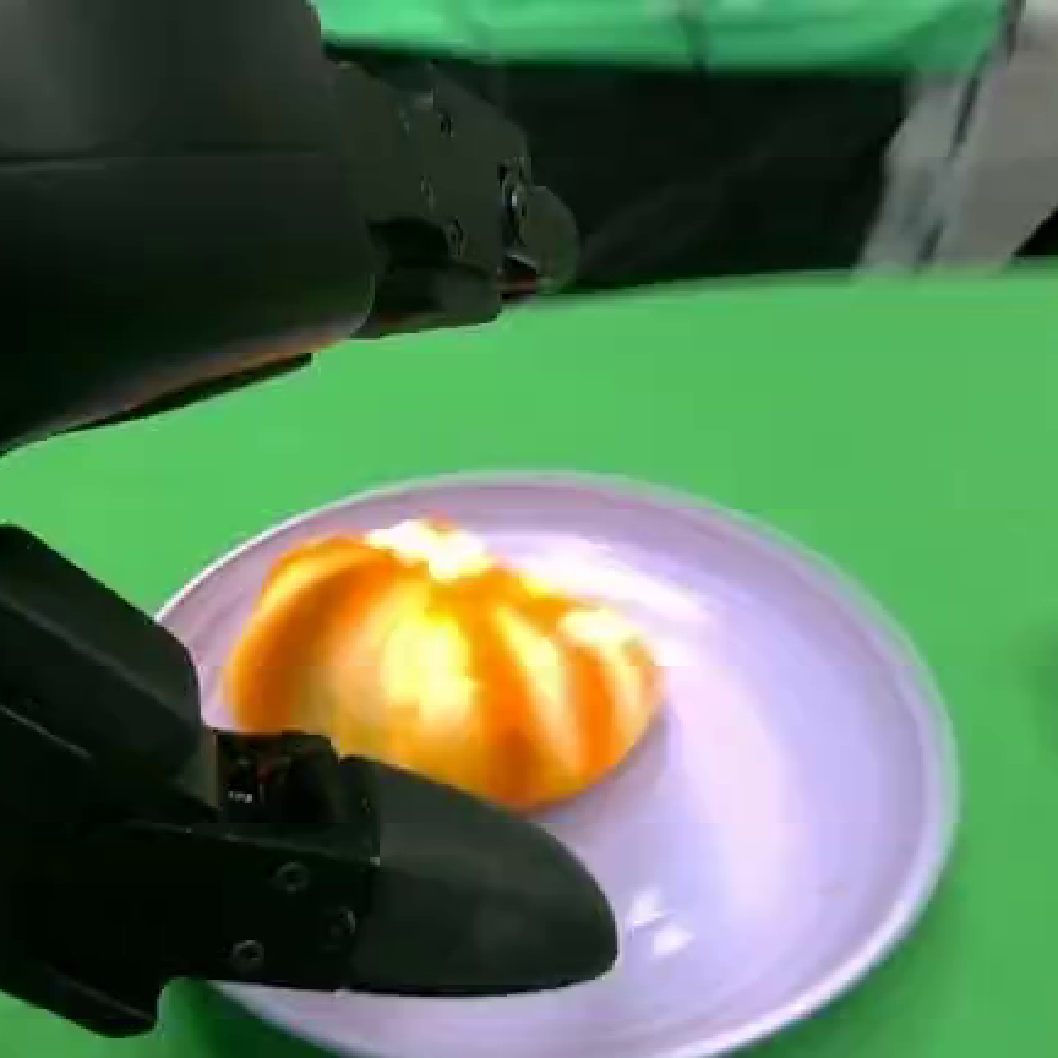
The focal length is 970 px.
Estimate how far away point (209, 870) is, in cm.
9.6
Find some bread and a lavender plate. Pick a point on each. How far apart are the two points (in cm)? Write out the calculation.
Bread: pixel (442, 657), depth ~ 22.3 cm
Lavender plate: pixel (797, 836), depth ~ 21.7 cm
Gap across the image ~ 9.0 cm
Depth gap = 22.3 - 21.7 = 0.6 cm
Straight-line distance = sqrt(gap across the image**2 + depth gap**2) = sqrt(9.0**2 + 0.6**2) = 9.0 cm
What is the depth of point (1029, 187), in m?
0.894
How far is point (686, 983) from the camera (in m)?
0.191
